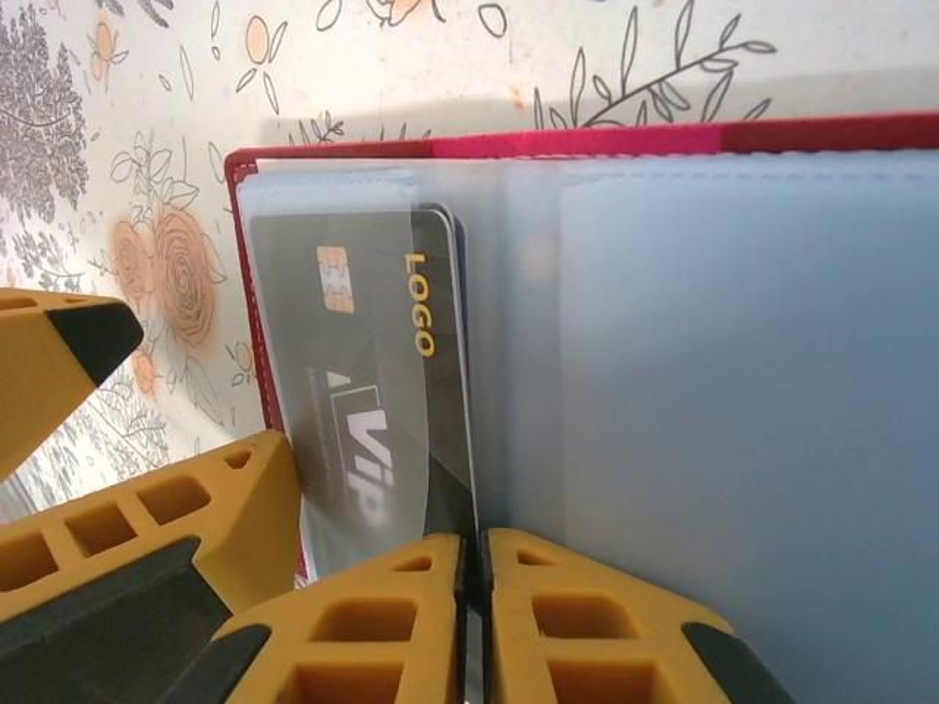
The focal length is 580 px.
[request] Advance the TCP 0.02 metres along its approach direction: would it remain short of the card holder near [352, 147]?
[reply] Yes
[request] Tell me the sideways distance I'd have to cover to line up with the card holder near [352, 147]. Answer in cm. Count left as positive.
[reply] +2.3
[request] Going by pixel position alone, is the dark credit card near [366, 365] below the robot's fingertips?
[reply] No
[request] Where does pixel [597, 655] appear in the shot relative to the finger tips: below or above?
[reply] Below
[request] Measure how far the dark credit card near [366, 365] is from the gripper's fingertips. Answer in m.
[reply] 0.038
